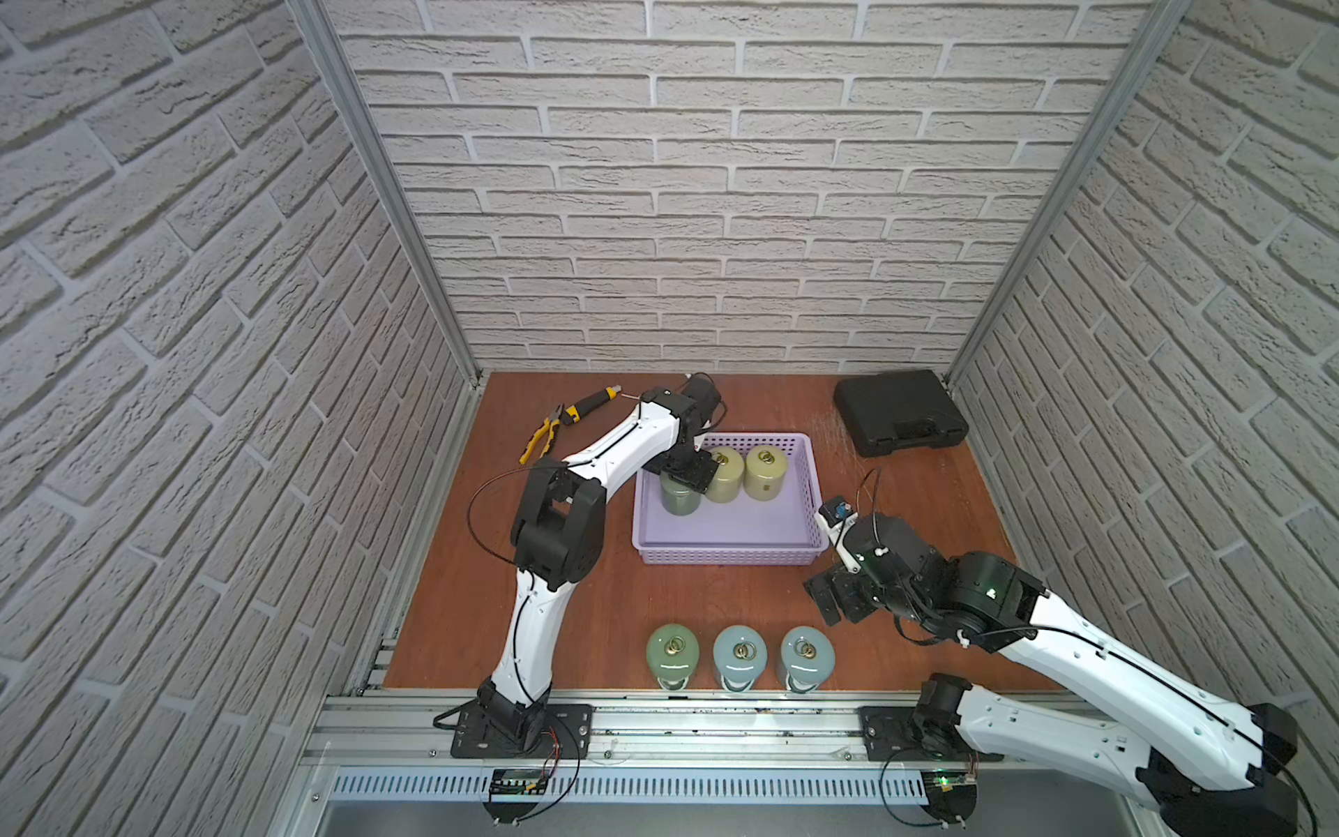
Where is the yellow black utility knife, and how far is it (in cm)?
(572, 413), 112.9 cm
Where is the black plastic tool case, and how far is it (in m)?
(902, 410), 1.088 m
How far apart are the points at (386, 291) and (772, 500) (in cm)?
82.2
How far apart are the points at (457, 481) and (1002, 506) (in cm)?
114.1
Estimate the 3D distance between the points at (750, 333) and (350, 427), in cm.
80.6
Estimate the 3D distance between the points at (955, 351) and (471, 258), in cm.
110.8
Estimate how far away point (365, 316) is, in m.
0.853
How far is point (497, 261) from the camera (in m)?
1.035
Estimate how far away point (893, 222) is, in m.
0.969
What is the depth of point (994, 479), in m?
1.110
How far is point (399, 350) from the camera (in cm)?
95.9
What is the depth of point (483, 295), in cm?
110.4
